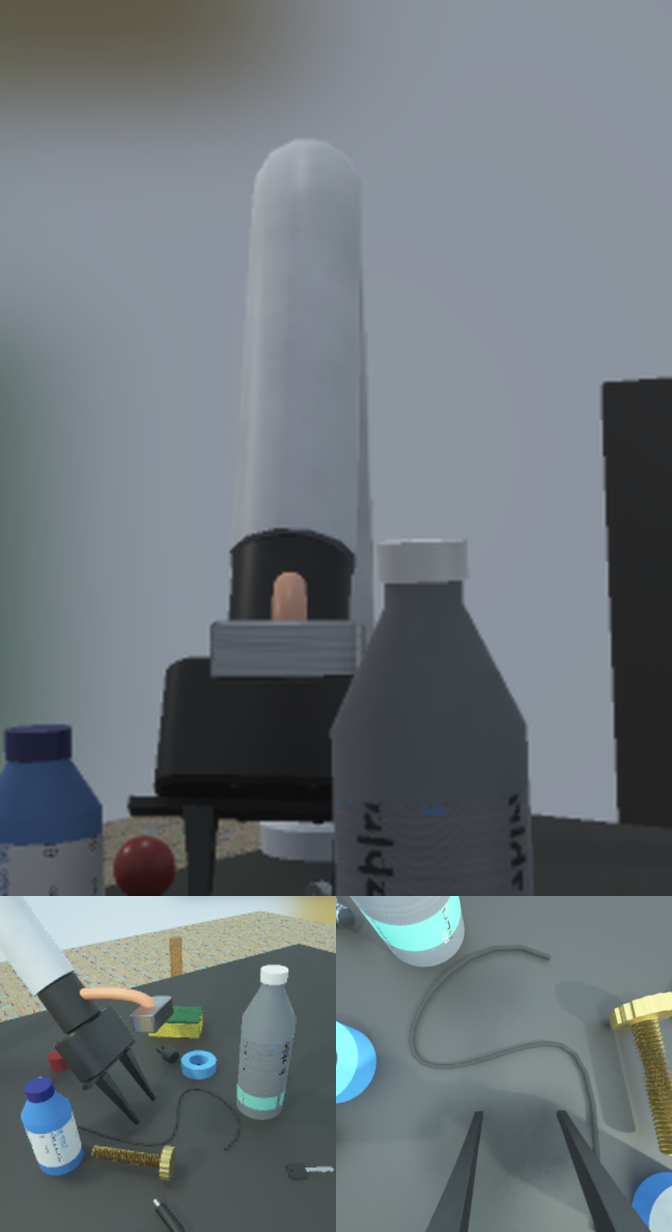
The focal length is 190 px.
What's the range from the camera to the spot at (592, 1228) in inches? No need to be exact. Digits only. 5
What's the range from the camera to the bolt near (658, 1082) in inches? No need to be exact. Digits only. 5
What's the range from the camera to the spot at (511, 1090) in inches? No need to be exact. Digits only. 6
